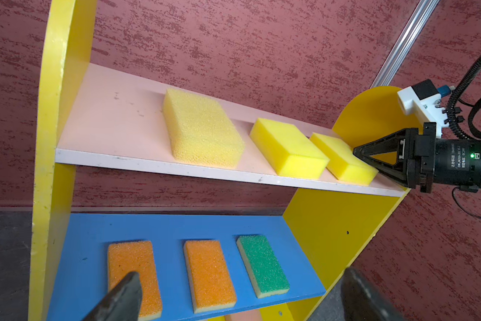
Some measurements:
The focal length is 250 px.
The end effector reaches the orange sponge at (212, 292) with its fingertips after moving 43 mm left, 305 mm down and 202 mm forward.
Measured from the fingertips, the yellow rectangular foam sponge at (348, 167) is 289 mm away.
The distance separating the sparkling green-topped foam sponge at (267, 275) from the fingertips is 435 mm.
